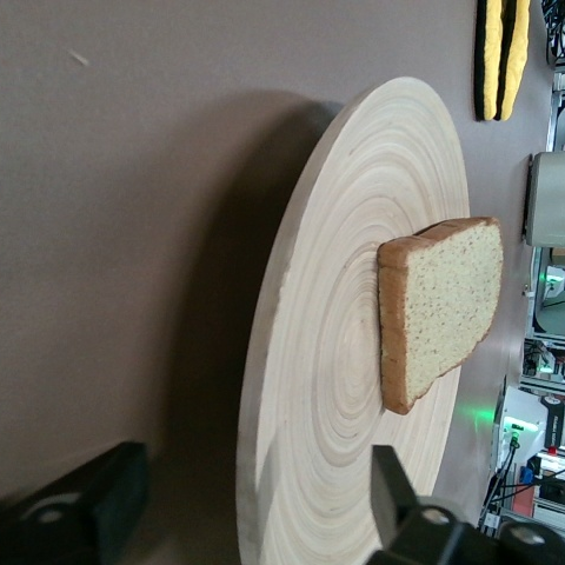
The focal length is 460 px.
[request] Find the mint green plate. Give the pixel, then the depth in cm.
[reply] Can't see any mint green plate.
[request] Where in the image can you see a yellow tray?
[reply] Yellow tray not visible.
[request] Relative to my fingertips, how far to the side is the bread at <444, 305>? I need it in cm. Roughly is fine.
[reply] 12 centimeters right.
